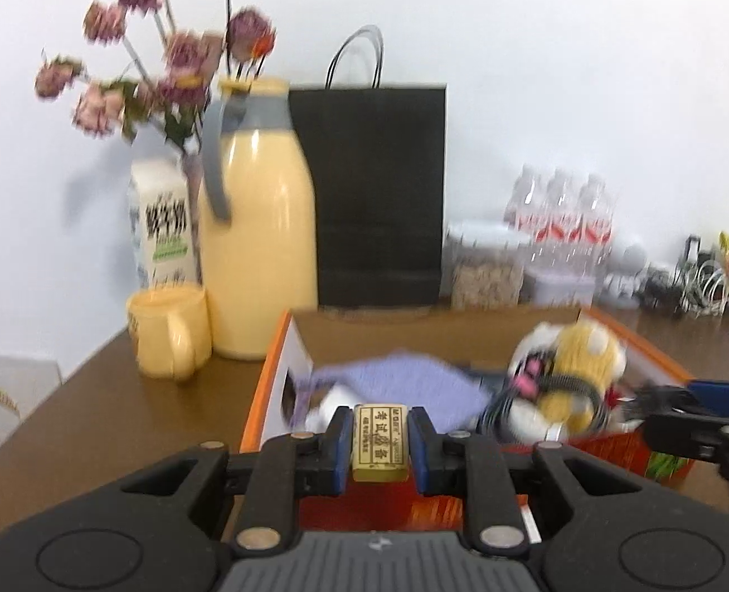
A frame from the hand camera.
Q: What's the distance between the gold eraser at pixel (379, 440) and the orange cardboard box at pixel (267, 383)? Roughly is fine.
A: 16 centimeters
Q: how much farther is the orange cardboard box at pixel (267, 383) compared to the surface at (690, 427)
Roughly is fine.
A: 13 centimeters
Q: Please verify whether the lens is less than 30 centimeters from the surface at (27, 336).
A: Nope
Q: Estimate how far from the lens the gold eraser at pixel (379, 440) is. Roughly is fine.
A: 12 centimeters
